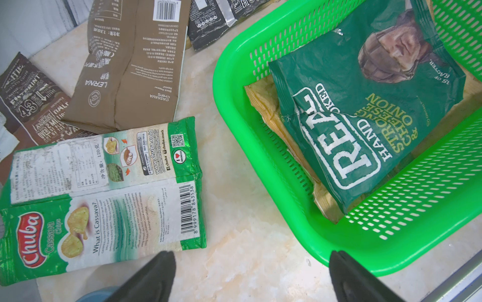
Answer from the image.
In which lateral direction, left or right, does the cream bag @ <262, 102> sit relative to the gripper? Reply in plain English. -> With the gripper as reference, the cream bag @ <262, 102> sits to the right.
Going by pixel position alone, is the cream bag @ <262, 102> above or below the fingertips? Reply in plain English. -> The cream bag @ <262, 102> appears above the fingertips in the picture.
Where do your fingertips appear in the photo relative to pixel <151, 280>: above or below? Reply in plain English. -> The fingertips appear above pixel <151, 280> in the photo.
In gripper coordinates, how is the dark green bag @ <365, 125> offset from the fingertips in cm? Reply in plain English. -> Relative to the jaws and in their own frame, the dark green bag @ <365, 125> is 13.5 centimeters to the right, 3.3 centimeters up and 12.3 centimeters forward.
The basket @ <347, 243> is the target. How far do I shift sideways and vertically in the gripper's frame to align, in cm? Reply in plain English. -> The sideways and vertical offset from the gripper's axis to the basket @ <347, 243> is 9.8 centimeters to the right and 5.4 centimeters down.
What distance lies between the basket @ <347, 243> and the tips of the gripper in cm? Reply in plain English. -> The separation between the fingertips and the basket @ <347, 243> measures 12.1 centimeters.
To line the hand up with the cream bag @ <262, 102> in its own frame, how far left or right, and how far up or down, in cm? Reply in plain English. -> Aligning the claw with the cream bag @ <262, 102> in the gripper's own frame takes 2.3 centimeters to the right and 4.8 centimeters up.
